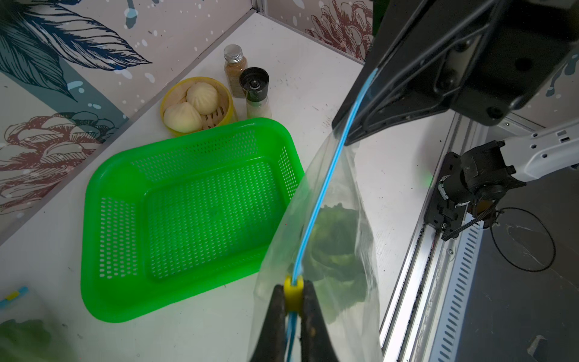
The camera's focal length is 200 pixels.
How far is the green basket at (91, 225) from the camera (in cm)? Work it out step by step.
True size ≈ 27.2 cm
Edges: (158, 142), (213, 289)
Apparent size = sqrt((213 - 158)^2 + (289 - 142)^2) = 157 px
Distance from the camera = focal length * true size / apparent size = 200 * 27.2 / 157 = 34.6 cm
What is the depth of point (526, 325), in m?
0.39
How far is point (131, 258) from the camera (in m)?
0.38
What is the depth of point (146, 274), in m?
0.39
